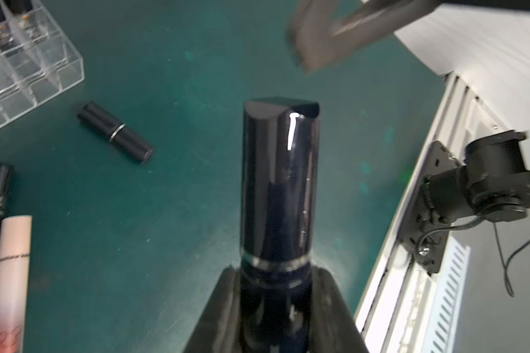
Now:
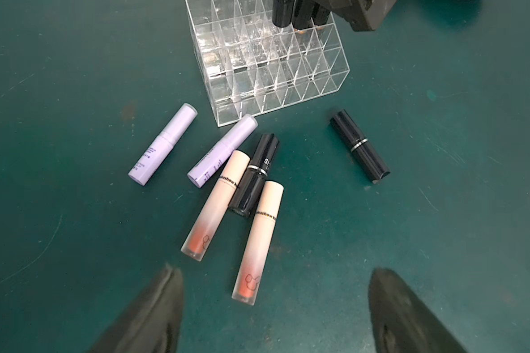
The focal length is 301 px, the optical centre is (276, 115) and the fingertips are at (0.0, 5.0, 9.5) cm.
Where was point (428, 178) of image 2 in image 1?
[197, 137]
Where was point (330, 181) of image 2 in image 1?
[94, 181]
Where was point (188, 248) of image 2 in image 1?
out of view
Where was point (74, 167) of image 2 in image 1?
out of view
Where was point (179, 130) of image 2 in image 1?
out of view
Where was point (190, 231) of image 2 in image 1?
out of view
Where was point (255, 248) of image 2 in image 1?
[6, 300]
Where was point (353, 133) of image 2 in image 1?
[106, 123]
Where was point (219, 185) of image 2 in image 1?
out of view
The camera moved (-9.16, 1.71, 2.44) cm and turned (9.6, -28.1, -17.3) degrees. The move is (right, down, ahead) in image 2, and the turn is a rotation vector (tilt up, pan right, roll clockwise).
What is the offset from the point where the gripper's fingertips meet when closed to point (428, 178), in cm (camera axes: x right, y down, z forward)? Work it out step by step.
Same point in image 1: (197, 137)
Lens distortion: small
With the camera's turn undone = (197, 137) rotated by (-9.6, 28.1, 17.3) degrees = (335, 186)
Parallax in x = 335 - 428 = -93 px
Pixels from centre = 335 - 276 = 59 px
Depth = (focal length × move right - pixels from centre × move ahead) / parallax = (301 × (-9.16) - 59 × 2.44) / (-93) = (-2757.16 - 143.96) / (-93) = -2901.12 / (-93) = 31.2 cm
Right of the camera ≈ 15.7 cm
Down from the camera ≈ 6.1 cm
From the fingertips = (right, down, depth) - fingertips = (15.7, 6.1, 31.2) - (0.0, 5.0, 9.5) = (15.7, 1.1, 21.7) cm
Between the fingers? no
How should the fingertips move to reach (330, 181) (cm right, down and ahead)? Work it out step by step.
Same point in image 1: (94, 181)
Lens distortion: small
With the camera's turn undone = (94, 181) rotated by (-9.6, 28.1, 17.3) degrees = (239, 191)
Parallax in x = 239 - 330 = -91 px
Pixels from centre = 239 - 276 = -37 px
Depth = (focal length × move right - pixels from centre × move ahead) / parallax = (301 × (-9.16) - (-37) × 2.44) / (-91) = (-2757.16 - (-90.28)) / (-91) = -2666.88 / (-91) = 29.3 cm
Right of the camera ≈ 5.2 cm
Down from the camera ≈ 6.0 cm
From the fingertips = (right, down, depth) - fingertips = (5.2, 6.0, 29.3) - (0.0, 5.0, 9.5) = (5.2, 1.0, 19.8) cm
Between the fingers? no
